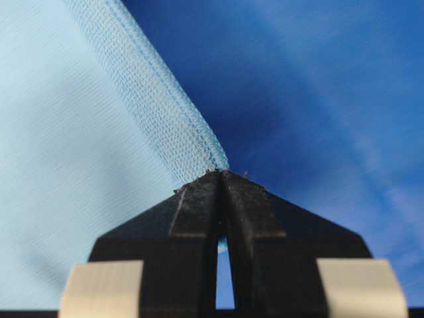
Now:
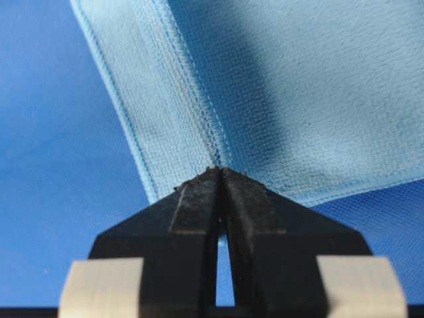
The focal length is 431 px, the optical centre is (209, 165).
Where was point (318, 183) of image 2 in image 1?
out of view
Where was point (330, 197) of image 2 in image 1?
out of view
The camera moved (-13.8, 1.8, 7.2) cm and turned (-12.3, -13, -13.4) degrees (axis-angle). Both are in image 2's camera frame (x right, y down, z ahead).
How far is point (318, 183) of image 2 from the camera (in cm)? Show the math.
In image 1: out of view, so can't triangulate
Depth by eye ≈ 17.9 cm
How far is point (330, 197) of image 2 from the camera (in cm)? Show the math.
In image 1: out of view, so can't triangulate
Depth by eye ≈ 18.0 cm
